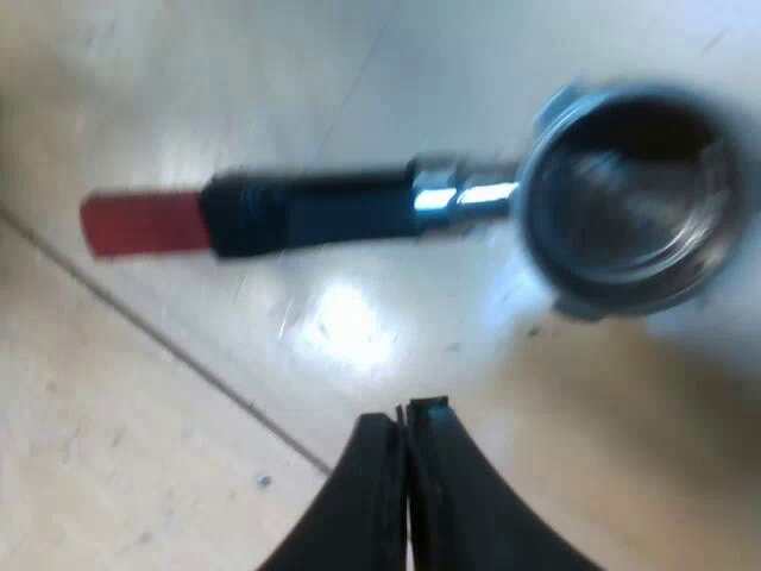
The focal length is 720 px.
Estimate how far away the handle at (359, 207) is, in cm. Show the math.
Physical size ≈ 2.2 cm
Opposite edges: (357, 172), (362, 239)
Apparent size = √((362 − 357)² + (239 − 172)²) = 67 px
Distance = focal length × physical size / apparent size = 720 × 2.2 / 67 = 23.6 cm
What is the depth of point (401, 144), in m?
0.247
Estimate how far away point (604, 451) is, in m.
0.237
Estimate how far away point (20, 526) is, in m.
0.293
